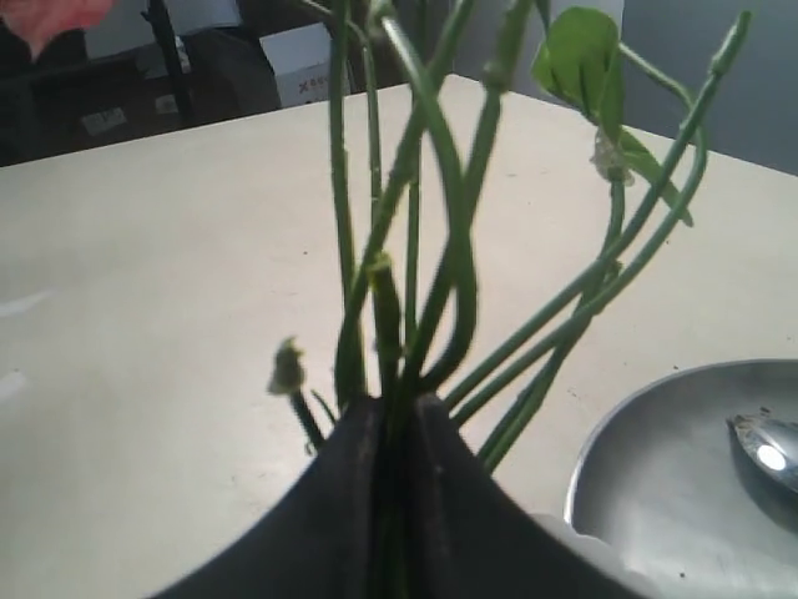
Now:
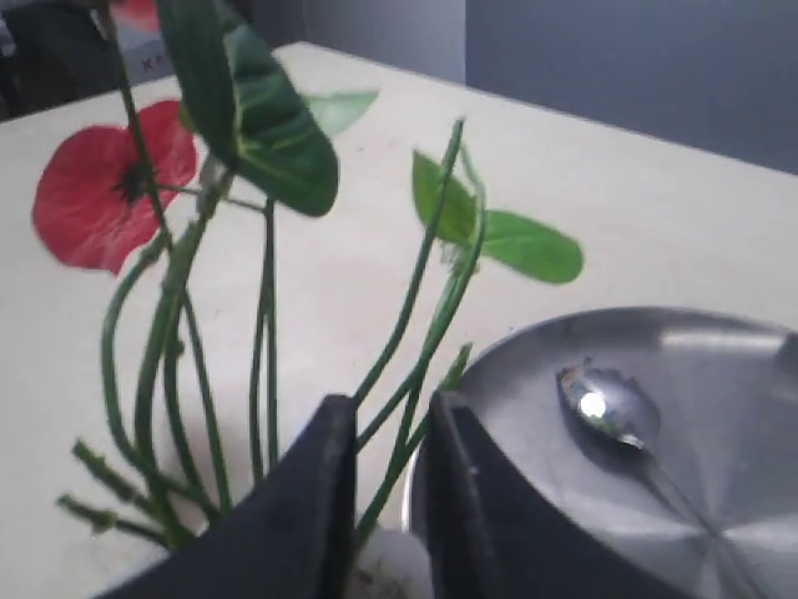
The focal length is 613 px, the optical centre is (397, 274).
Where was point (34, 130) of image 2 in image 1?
[213, 137]
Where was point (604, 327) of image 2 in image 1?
[786, 378]
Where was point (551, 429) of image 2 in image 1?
[723, 477]
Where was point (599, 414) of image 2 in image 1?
[778, 468]
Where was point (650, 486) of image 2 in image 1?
out of view
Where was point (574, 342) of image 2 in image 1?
[750, 389]
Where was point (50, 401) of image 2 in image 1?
[226, 376]
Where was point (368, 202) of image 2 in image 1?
[521, 226]
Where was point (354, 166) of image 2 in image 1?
[507, 190]
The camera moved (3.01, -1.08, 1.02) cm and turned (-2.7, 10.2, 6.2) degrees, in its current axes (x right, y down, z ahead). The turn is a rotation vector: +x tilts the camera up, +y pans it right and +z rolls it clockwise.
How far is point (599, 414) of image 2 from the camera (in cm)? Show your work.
Same point in image 1: (778, 468)
Lens distortion: small
Corrected for the turn = (778, 468) rotated by (2.7, -10.2, -6.2) degrees = (652, 389)
Parallax in x = 652 - 599 = 53 px
Pixels from centre = 652 - 397 = 255 px
Depth = (focal length × move right - pixels from centre × move ahead) / parallax = (613 × 3.01 - 255 × 1.02) / 53 = (1845.13 - 260.1) / 53 = 1585.03 / 53 = 29.9 cm
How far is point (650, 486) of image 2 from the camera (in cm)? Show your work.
Same point in image 1: out of view, so can't triangulate
Depth ≈ 27.7 cm
